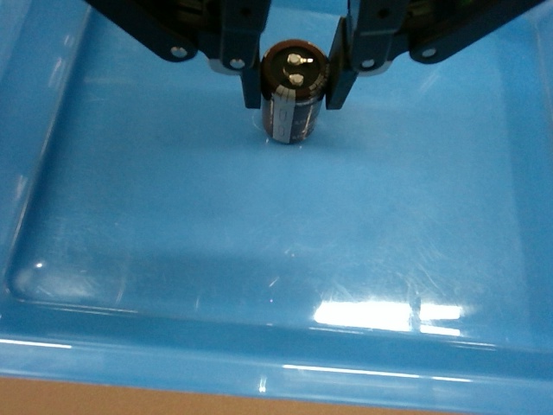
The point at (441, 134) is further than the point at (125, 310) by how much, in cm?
3.9 centimeters
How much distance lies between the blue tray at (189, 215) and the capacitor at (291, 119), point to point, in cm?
6.9 centimeters
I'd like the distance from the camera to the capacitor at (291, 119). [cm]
15.7 centimeters
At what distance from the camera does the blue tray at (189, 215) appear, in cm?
16.9 centimeters
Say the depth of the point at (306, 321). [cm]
15.8 centimeters
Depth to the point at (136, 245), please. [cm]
16.3 centimeters
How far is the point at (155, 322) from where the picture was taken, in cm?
14.9 centimeters
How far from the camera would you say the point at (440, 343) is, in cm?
15.8 centimeters
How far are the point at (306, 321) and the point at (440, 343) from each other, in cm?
6.5 centimeters
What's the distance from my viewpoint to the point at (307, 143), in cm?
18.5 centimeters
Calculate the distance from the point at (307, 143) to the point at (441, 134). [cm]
7.9 centimeters
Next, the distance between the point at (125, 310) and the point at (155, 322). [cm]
1.6 centimeters
